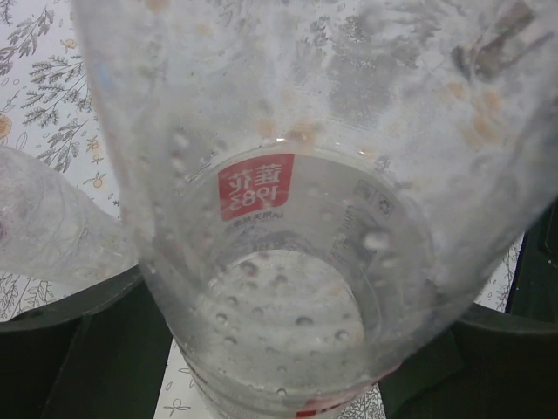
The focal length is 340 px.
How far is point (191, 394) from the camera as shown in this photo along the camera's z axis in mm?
280

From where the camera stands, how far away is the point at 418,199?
0.932 ft

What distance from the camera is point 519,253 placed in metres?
0.331

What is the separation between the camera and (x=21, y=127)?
0.340 meters

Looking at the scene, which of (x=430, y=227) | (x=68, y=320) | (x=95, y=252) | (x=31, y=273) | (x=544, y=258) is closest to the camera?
(x=68, y=320)

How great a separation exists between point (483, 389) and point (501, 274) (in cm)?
30.4

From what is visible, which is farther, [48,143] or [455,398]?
[48,143]

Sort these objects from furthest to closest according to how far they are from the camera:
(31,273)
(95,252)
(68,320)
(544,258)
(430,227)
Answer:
(544,258), (95,252), (430,227), (31,273), (68,320)

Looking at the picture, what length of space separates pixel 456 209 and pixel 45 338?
0.301 meters

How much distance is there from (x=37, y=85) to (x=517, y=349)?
0.442 m

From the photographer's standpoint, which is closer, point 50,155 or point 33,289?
point 33,289

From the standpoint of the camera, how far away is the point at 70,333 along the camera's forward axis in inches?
2.94

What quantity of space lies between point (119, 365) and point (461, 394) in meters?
0.093

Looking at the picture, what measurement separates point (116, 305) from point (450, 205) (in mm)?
276

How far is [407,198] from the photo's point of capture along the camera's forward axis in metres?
0.283

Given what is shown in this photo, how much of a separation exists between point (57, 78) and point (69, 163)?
0.103m

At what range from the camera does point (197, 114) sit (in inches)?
11.10

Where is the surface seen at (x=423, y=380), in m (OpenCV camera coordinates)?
(0.044, 0.049, 0.099)

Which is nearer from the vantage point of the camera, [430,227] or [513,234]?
[430,227]

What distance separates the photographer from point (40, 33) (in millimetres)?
374

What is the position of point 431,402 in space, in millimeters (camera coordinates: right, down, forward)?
(45, 53, 95)

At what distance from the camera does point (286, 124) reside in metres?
0.288

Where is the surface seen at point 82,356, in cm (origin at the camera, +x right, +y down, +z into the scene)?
(-4.5, 3.4, 8.0)
